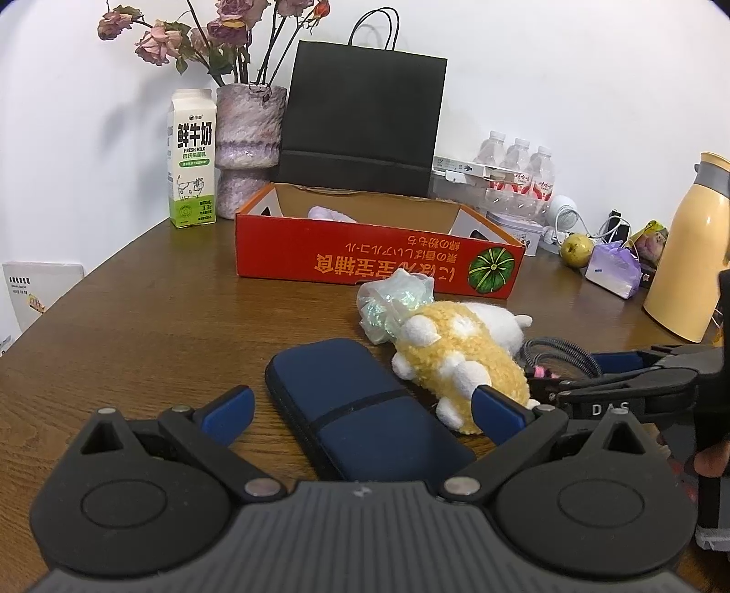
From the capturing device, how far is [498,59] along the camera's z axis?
21.13 inches

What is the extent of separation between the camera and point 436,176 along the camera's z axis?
55.1cm

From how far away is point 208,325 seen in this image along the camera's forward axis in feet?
0.89

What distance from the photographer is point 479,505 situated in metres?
0.06

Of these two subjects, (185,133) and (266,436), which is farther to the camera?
(185,133)

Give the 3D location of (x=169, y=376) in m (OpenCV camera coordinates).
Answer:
(-0.137, 0.051, 0.209)

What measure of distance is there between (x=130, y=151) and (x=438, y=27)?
0.70 metres

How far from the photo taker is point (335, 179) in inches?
21.22

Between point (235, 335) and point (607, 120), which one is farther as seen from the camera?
point (607, 120)

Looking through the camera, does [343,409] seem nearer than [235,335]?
Yes

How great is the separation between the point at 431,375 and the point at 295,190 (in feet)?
1.40

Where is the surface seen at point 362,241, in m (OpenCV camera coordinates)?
(-0.001, -0.065, 0.347)

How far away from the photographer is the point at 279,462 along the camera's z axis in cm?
16.6

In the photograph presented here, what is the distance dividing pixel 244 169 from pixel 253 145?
4.6 cm

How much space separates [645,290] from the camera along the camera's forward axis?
1.841ft

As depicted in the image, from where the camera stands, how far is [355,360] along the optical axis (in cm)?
21.3

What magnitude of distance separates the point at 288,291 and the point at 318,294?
31 millimetres

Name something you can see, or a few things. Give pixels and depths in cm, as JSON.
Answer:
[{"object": "navy case", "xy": [361, 406], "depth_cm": 17.6}]
